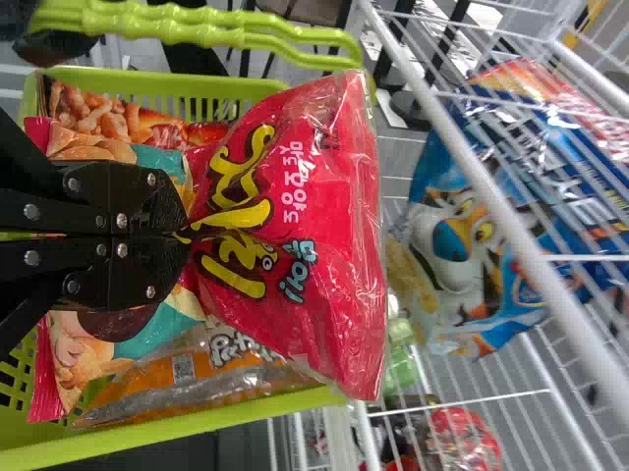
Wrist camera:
Looking through the camera, the surface at column 491, row 324 is about 40 centimetres away.
The vector from the surface at column 543, row 192 to the surface at column 491, row 324 has a length of 14 centimetres.
The straight-line distance between the surface at column 563, row 57 and the surface at column 465, row 426 is 46 centimetres.
Of the surface at column 543, row 192 and the surface at column 563, row 57, the one sitting further away is the surface at column 563, row 57.
Looking through the camera, the surface at column 532, row 164 is about 37 centimetres away.
Checking the surface at column 387, row 376 against the surface at column 393, row 130, the farther from the camera turns out to be the surface at column 393, row 130.
